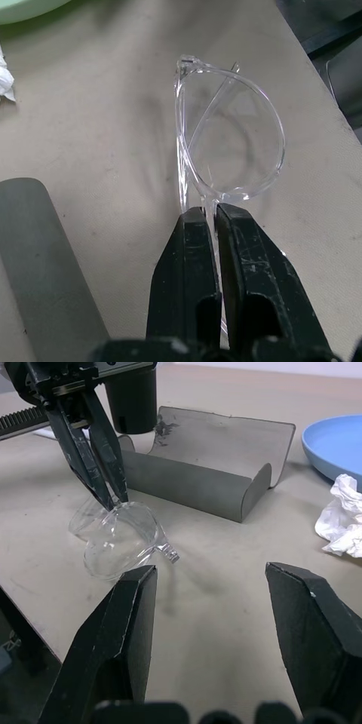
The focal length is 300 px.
<question>Checking: how far is the spot at pixel (47, 200) from my camera right now, in inches?</question>
<answer>5.0</answer>
<question>I want to know how far the spot at pixel (22, 116) is from the camera. Measure in inches.</question>
<answer>6.0</answer>
<question>Is the spot at pixel (114, 144) further away from the camera than the spot at pixel (330, 326)? (yes/no)</question>
<answer>yes</answer>
